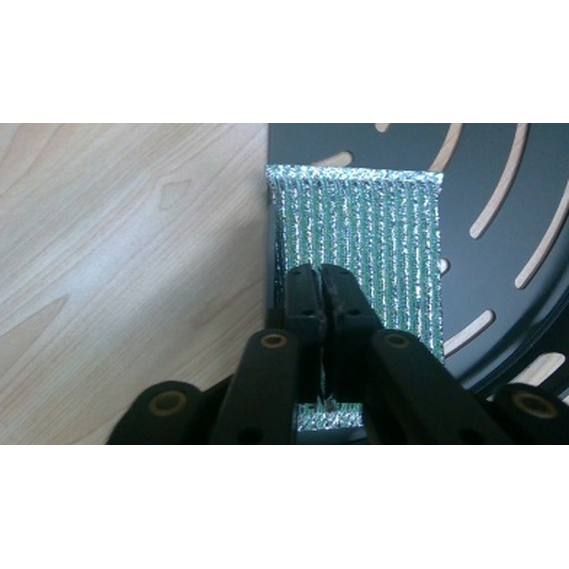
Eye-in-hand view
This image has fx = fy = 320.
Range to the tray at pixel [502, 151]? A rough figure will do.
181 millimetres.
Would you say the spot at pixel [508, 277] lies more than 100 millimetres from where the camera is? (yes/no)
Yes.
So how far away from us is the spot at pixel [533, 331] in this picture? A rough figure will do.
179 millimetres.
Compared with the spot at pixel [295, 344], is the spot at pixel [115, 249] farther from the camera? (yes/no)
Yes.
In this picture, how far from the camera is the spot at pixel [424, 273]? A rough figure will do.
149 millimetres.
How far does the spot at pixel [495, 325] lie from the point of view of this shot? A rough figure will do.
178 millimetres.
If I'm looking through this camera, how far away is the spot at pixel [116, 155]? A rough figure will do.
161 millimetres.
